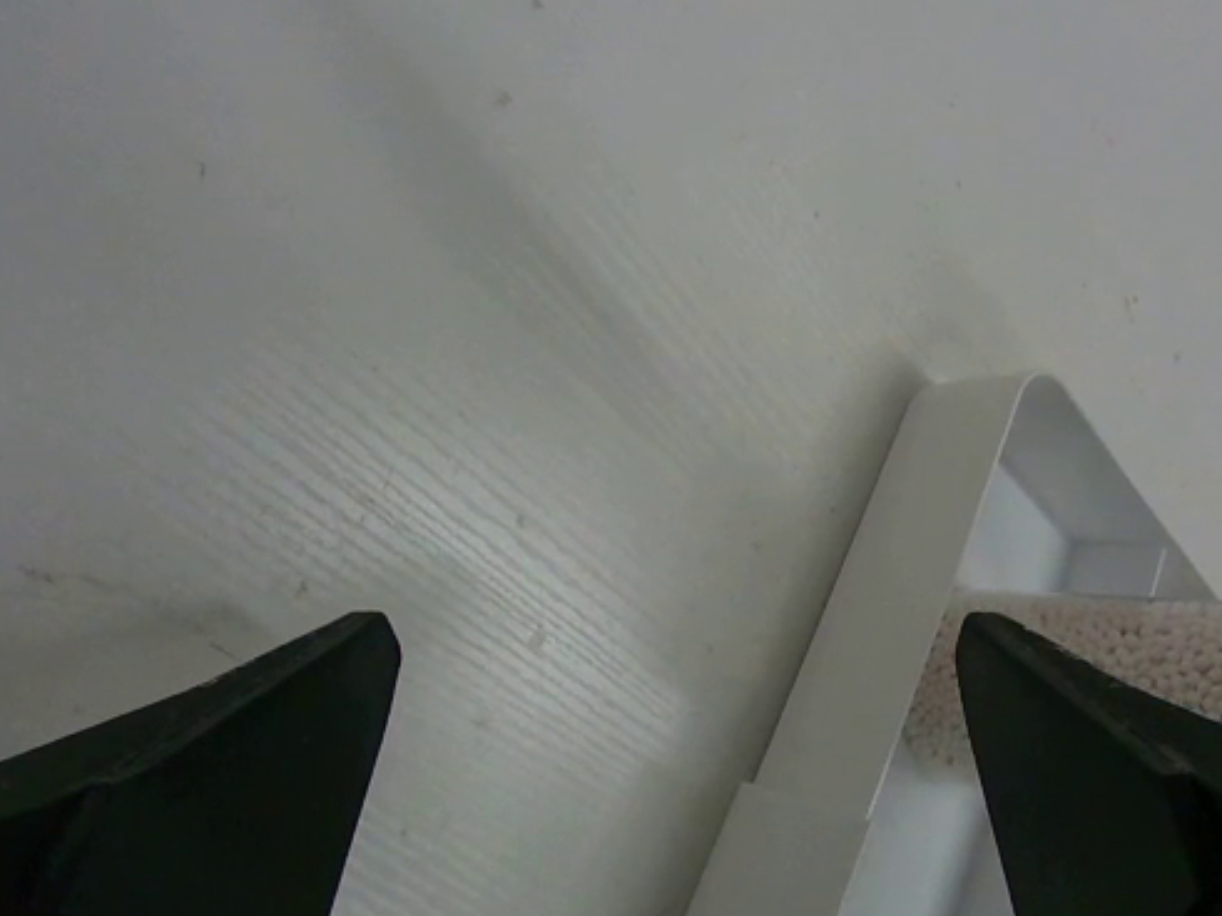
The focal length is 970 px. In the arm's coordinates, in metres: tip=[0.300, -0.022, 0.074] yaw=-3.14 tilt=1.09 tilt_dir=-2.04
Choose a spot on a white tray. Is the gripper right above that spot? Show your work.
White tray: pixel (907, 912)
Going straight down, the gripper lands at: (477, 618)
Gap right in the picture: about 0.138 m
Gap up in the picture: about -0.091 m
Picture right, in the arm's axes = (cos(yaw), sin(yaw)) = (cos(-3.14), sin(-3.14)) = (-1.000, -0.002)
Picture up, in the arm's axes = (-sin(yaw), cos(yaw)) = (0.002, -1.000)
Move = gap right * picture right + gap up * picture up = 0.138 * (-1.000, -0.002) + (-0.091) * (0.002, -1.000) = (-0.138, 0.091) m
Target = tip + move = (0.300, -0.022) + (-0.138, 0.091) = (0.162, 0.069) m
Distance to move = sqrt((-0.138)^2 + 0.091^2) = 0.165 m
Lined up (within 0.02 m)? 0.165 >= 0.02, so no
